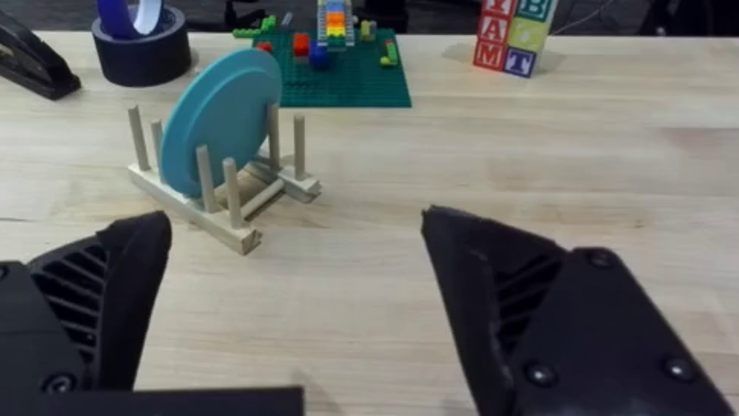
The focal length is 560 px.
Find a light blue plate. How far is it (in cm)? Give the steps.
Location: (217, 119)
Opposite edges: (178, 191), (263, 50)
Span in pixels = √((263 - 178)² + (191 - 50)²) = 165 px
Physical span ≈ 11.0 cm
Distance = focal length × physical span / span in pixels = 560 × 11.0 / 165 = 37.3 cm
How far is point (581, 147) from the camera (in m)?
0.468
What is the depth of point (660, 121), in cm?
49.6
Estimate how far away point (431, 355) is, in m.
0.319
